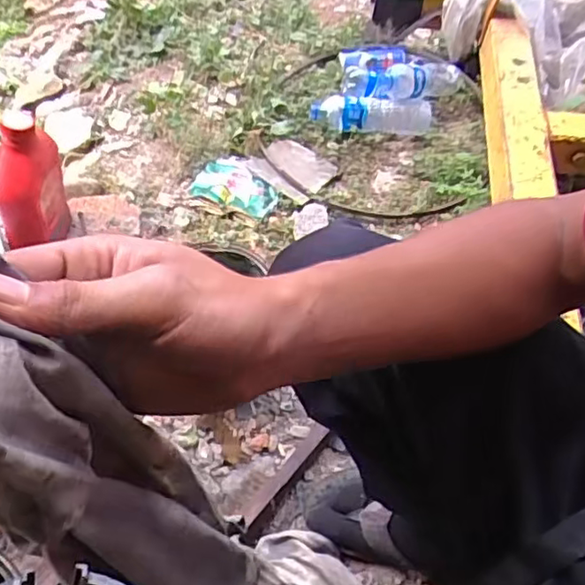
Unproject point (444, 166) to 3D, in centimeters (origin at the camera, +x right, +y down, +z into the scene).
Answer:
(25.9, -21.5, 105.4)

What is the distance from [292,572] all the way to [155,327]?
561 millimetres

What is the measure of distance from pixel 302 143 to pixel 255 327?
35.65 inches

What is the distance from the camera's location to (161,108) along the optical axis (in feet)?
3.886

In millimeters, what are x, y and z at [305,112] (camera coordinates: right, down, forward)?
(24, -336, 1150)

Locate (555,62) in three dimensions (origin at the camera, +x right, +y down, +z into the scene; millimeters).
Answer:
(456, -399, 1068)

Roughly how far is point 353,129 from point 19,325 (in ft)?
3.221

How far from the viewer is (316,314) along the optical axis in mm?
278

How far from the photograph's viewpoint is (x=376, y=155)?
1.110m

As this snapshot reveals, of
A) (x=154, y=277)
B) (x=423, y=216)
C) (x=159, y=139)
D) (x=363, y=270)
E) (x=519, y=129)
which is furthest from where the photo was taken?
(x=159, y=139)

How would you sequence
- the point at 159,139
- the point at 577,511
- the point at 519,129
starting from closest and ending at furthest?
the point at 577,511 < the point at 519,129 < the point at 159,139

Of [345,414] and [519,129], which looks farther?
[519,129]

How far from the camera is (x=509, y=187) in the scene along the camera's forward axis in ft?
2.796

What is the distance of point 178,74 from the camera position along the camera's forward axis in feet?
4.143

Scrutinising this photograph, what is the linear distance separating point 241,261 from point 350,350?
52.0cm

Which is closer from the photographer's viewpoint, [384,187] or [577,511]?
[577,511]

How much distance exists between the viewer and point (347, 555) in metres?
0.731

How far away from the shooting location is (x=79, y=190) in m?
1.032

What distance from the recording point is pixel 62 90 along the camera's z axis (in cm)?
132.6

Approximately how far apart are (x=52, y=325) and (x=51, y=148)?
0.686 m

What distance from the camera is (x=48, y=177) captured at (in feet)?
2.708

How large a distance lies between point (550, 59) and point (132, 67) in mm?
834

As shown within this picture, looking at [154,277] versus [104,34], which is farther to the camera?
[104,34]
